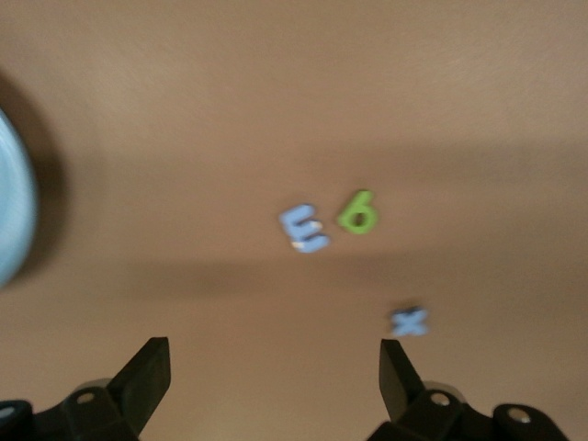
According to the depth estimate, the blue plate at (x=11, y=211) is 27 centimetres from the camera.
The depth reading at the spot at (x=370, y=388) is 33 centimetres.
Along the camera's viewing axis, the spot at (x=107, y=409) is 10 centimetres out.
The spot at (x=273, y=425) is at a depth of 34 centimetres.
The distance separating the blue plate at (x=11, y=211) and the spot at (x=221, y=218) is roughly 16 centimetres.
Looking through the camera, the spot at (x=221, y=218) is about 28 centimetres away.
